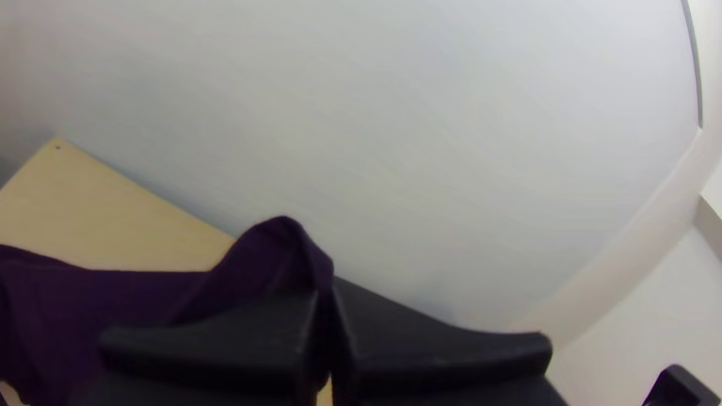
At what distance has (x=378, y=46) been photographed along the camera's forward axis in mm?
439

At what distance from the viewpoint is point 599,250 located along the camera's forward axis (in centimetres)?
96.7

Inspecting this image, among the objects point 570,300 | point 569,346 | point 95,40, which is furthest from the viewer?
point 569,346

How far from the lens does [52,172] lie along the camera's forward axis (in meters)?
0.336

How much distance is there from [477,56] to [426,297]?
631 millimetres

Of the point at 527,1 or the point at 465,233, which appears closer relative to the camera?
the point at 527,1

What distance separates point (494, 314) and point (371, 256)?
62.3 cm

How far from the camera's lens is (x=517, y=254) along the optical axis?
0.837 metres

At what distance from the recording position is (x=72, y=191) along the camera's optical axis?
35.5 cm

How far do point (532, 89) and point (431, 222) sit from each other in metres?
0.346

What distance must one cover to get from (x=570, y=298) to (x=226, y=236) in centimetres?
136.0

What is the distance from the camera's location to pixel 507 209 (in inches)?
28.00

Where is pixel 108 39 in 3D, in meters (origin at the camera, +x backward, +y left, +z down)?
(-0.325, 0.363, -0.245)

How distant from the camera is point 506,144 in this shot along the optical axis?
0.595 meters

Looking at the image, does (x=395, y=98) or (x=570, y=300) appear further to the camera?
(x=570, y=300)

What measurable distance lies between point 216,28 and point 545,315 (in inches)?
58.61

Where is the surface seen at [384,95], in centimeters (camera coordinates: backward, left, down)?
(-49.0, -3.9, -16.8)

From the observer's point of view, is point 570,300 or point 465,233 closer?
point 465,233

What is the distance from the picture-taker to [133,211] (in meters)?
0.431

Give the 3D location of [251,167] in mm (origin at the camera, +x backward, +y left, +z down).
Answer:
(-520, 182, -60)

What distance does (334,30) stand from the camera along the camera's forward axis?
411 millimetres

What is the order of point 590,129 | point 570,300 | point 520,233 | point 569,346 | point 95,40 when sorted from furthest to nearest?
point 569,346 → point 570,300 → point 520,233 → point 590,129 → point 95,40

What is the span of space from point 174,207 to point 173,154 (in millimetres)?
98
